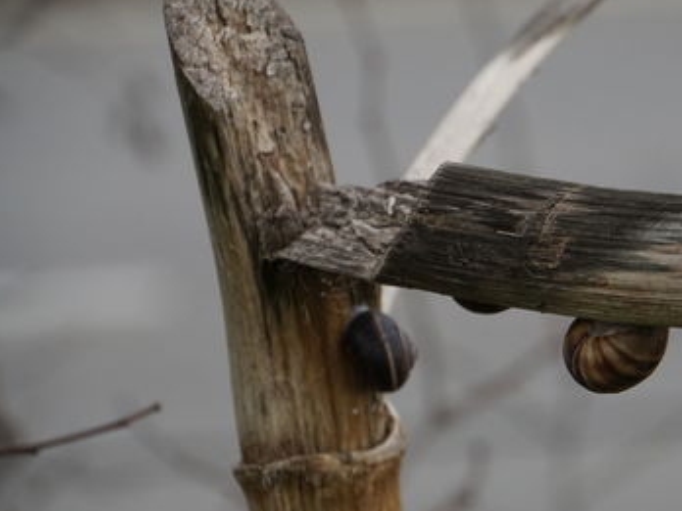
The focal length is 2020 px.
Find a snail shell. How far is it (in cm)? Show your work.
Location: (612, 353)
Edges: (565, 357), (665, 351)
Apparent size = √((665 - 565)² + (357 - 351)²) = 100 px
Physical size ≈ 1.9 cm
Distance = focal length × physical size / apparent size = 2020 × 1.9 / 100 = 38.4 cm
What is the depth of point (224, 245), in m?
0.423
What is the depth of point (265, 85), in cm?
41.9
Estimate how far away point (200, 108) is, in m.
0.412
